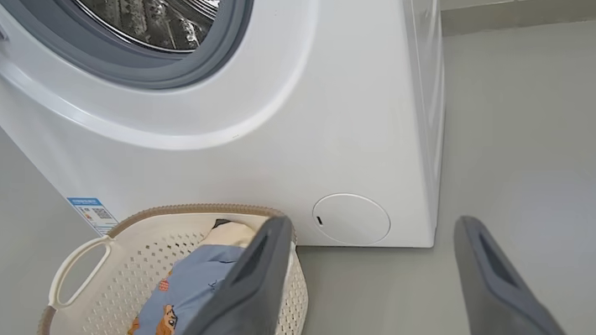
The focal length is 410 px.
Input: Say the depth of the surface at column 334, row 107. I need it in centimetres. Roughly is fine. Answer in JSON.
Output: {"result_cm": 42}
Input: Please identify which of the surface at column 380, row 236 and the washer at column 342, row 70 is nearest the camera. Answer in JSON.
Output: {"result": "washer at column 342, row 70"}
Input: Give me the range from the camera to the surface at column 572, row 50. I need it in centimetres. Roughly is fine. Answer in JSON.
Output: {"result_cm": 82}
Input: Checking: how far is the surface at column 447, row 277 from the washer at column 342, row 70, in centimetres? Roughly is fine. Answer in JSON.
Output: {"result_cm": 30}
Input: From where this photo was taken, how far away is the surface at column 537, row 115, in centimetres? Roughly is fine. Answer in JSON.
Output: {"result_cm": 69}
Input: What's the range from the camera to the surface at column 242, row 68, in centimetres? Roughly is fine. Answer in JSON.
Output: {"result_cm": 45}
